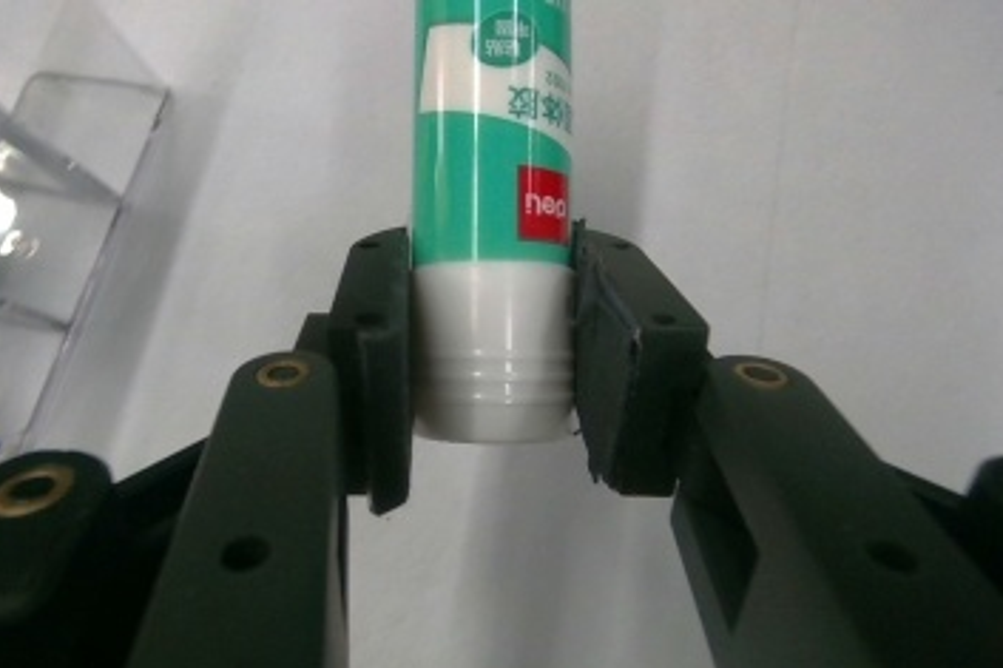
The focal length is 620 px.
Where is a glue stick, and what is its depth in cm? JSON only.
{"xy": [492, 44], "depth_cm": 8.0}
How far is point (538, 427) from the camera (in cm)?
8.0
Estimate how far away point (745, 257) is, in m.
0.151
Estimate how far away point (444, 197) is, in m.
0.080
